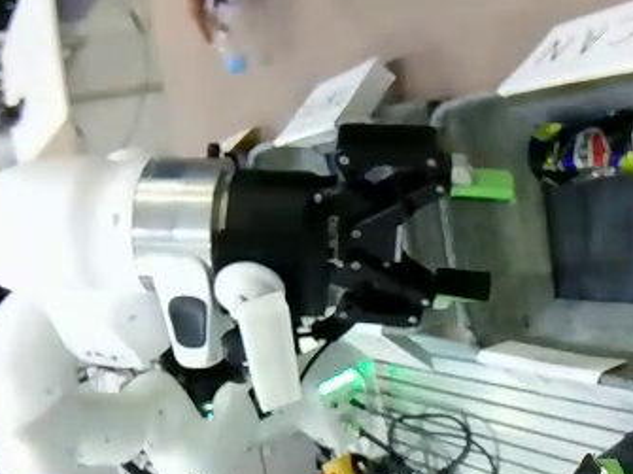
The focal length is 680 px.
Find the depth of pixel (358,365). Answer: 118.3 cm
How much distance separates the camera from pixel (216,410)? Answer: 107.7 cm
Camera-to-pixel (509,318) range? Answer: 60.9 cm
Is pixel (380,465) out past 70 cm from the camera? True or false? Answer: true
